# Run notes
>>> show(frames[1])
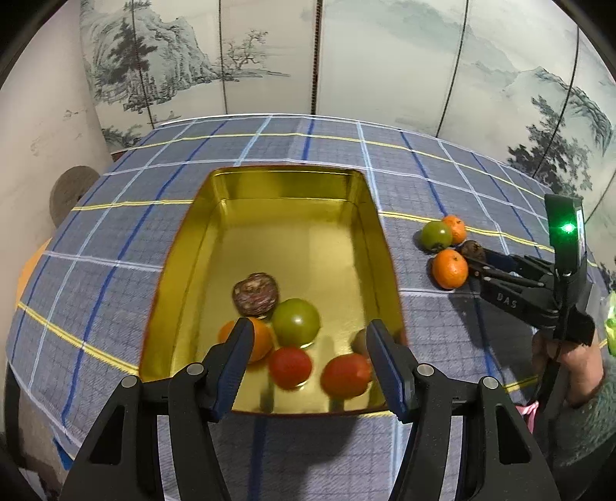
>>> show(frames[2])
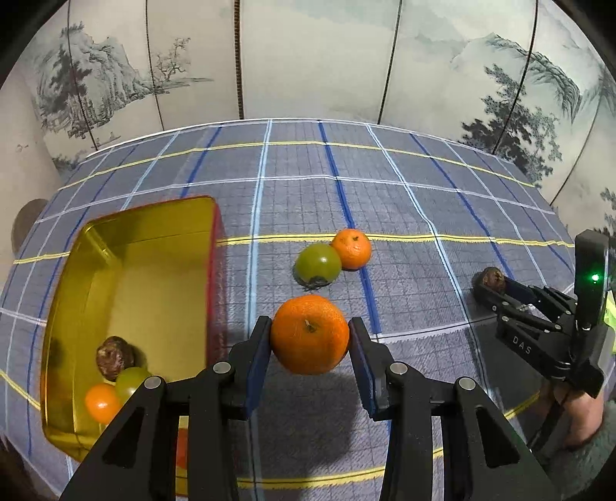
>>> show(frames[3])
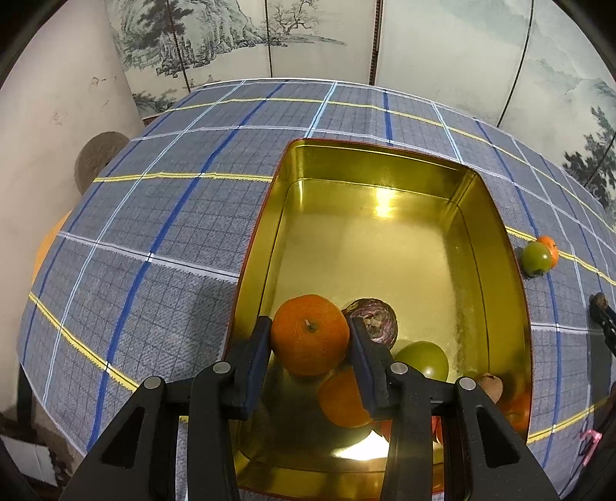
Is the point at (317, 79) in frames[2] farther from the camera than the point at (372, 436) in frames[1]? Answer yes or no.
Yes
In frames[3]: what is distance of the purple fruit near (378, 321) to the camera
5.0 inches
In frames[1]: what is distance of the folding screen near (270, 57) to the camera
25.7 inches
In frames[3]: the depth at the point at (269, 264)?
6.7 inches
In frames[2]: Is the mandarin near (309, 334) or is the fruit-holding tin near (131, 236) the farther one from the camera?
The fruit-holding tin
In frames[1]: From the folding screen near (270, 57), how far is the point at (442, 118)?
27.5 inches
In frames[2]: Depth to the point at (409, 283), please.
8.4 inches
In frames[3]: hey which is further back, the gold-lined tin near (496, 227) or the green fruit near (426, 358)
The gold-lined tin
